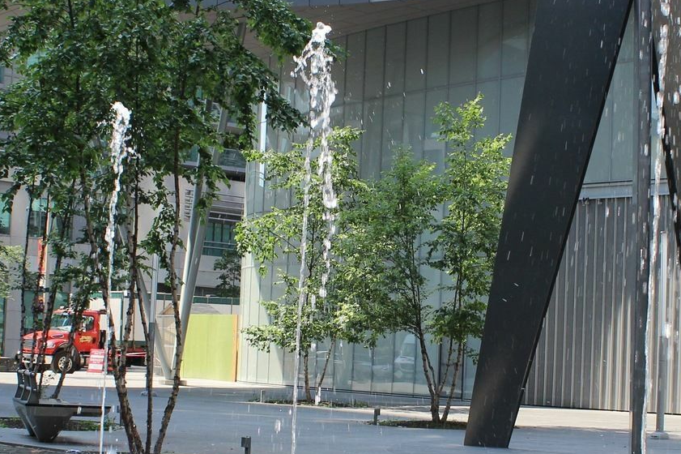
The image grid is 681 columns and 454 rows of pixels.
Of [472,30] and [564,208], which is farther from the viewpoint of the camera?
[472,30]

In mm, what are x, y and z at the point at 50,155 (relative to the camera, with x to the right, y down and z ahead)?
(-2851, -698, 12011)

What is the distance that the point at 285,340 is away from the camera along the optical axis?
22.4m

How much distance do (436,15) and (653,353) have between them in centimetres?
1025

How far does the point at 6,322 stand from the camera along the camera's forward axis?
58067 millimetres

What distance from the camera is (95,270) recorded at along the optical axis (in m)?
12.4

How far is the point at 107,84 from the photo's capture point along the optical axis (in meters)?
11.1

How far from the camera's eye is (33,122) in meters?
11.8

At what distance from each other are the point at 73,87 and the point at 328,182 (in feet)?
36.9

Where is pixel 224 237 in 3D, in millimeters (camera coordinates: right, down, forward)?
(-6046, 597, 63478)

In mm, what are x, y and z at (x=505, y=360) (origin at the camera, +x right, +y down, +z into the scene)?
(2057, 1660, 14989)

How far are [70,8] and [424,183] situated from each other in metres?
10.4

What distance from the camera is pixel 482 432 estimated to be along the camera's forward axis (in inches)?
607

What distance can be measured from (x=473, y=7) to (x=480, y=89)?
2023 mm

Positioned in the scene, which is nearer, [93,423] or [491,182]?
[93,423]

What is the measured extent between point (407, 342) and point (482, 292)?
403 inches

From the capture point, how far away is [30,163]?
13.1 meters

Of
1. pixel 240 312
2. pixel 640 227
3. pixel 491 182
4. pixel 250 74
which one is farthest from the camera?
pixel 240 312

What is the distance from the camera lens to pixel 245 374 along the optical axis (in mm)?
37930

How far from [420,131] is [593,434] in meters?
13.1

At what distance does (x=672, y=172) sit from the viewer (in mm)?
14566

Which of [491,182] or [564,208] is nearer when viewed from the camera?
[564,208]

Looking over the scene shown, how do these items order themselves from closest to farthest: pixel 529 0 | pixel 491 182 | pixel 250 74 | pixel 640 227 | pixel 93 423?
pixel 250 74 → pixel 640 227 → pixel 93 423 → pixel 491 182 → pixel 529 0
